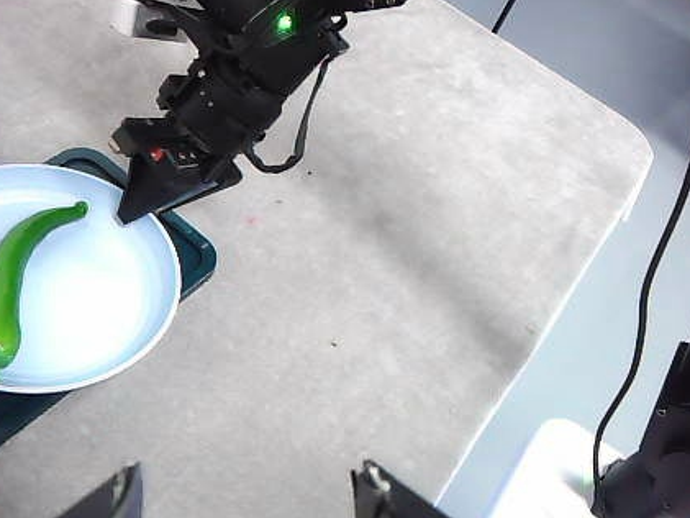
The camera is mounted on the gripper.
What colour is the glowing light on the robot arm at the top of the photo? Bright green
The plate at (102, 295), left of the hand or right of it? Tell me briefly. Easy: left.
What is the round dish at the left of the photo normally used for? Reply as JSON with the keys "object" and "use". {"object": "round dish", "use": "holding or serving food"}
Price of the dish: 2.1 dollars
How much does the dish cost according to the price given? The dish costs 2.1 dollars.
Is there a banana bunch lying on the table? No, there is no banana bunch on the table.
Estimate the camera's range to the plate at (102, 295). (in millimetres) Tell me briefly. Estimated at 549 millimetres.
